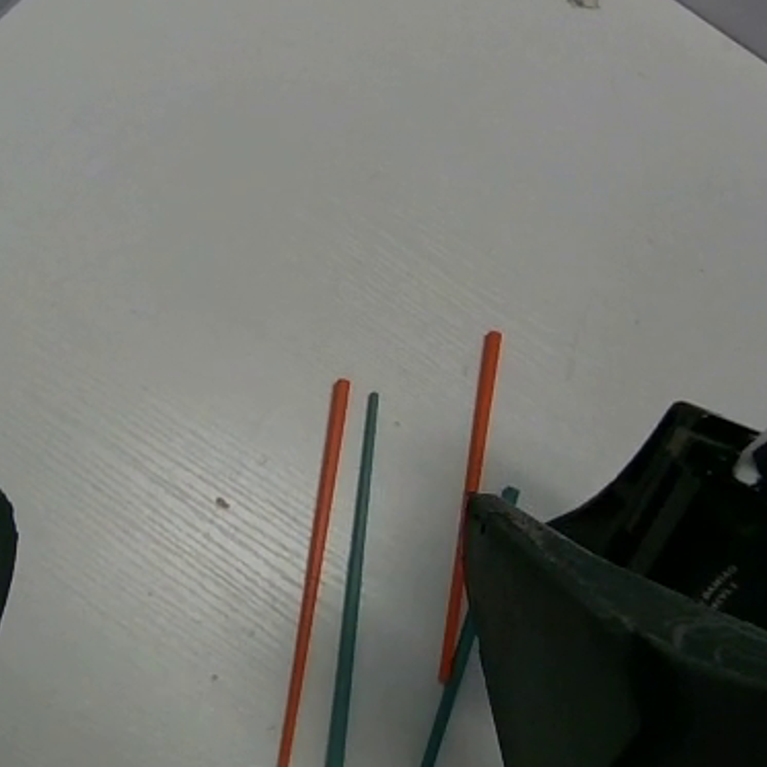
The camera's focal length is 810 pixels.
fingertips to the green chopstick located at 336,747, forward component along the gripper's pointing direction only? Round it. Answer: about 3 cm
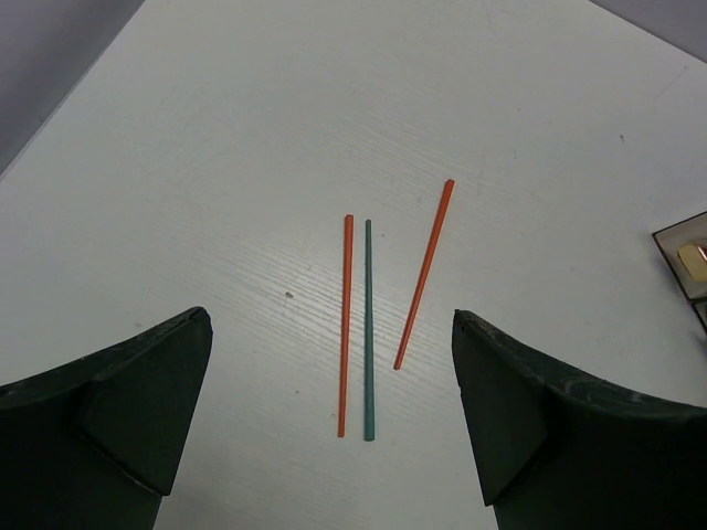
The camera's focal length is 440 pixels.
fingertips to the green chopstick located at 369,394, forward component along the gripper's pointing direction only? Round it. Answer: about 6 cm
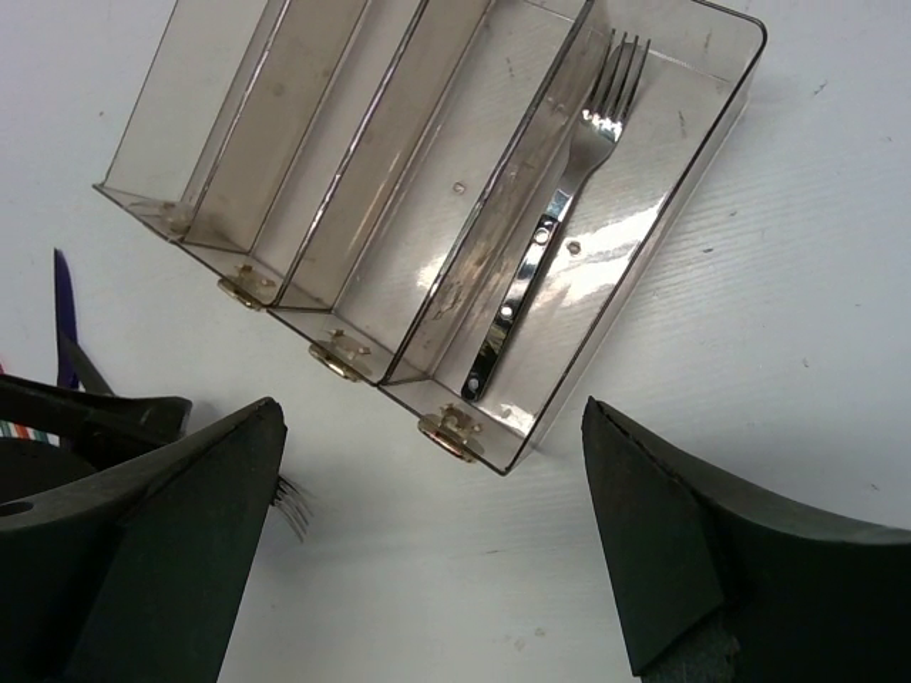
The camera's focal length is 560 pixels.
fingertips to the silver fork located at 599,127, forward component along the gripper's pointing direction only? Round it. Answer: about 20 cm
